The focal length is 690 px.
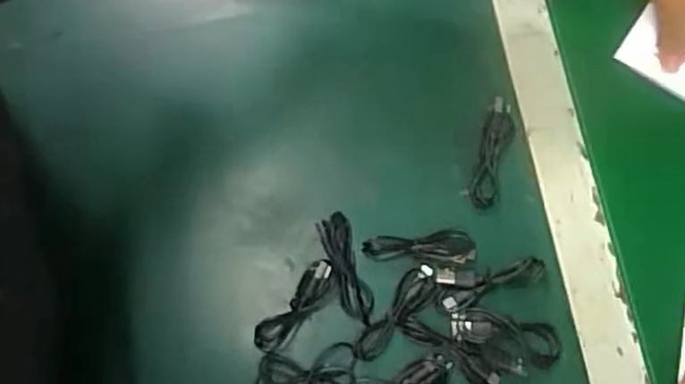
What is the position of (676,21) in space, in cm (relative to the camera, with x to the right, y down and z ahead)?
(22.7, -11.6, 46.5)

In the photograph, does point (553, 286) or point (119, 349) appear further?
point (119, 349)

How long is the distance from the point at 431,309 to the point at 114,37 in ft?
1.10

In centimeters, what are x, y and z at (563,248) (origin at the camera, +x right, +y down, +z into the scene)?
(15.3, 3.9, 47.4)

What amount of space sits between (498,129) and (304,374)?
0.22 metres

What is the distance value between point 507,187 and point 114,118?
33.3cm

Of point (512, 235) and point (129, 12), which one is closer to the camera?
point (512, 235)

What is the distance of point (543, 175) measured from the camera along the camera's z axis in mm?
488

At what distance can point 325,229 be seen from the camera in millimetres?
474

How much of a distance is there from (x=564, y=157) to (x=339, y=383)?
22.3cm

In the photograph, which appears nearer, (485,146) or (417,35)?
(485,146)

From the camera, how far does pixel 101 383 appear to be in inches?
22.40

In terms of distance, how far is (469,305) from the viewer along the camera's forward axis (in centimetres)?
46.3

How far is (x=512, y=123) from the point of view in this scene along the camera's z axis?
0.49m

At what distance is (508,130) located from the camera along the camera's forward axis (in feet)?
1.61

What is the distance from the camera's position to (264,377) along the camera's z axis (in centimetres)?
45.5

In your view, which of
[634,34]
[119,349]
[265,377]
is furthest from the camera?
[119,349]

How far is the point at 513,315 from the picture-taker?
464 millimetres

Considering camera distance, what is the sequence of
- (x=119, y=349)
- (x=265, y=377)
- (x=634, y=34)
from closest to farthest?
(x=265, y=377), (x=634, y=34), (x=119, y=349)

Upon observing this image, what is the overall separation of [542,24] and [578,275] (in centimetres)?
19.0

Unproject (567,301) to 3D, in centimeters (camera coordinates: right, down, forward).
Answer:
(15.3, 7.5, 46.6)

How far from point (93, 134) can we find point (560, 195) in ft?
1.26

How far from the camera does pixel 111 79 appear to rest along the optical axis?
22.57 inches
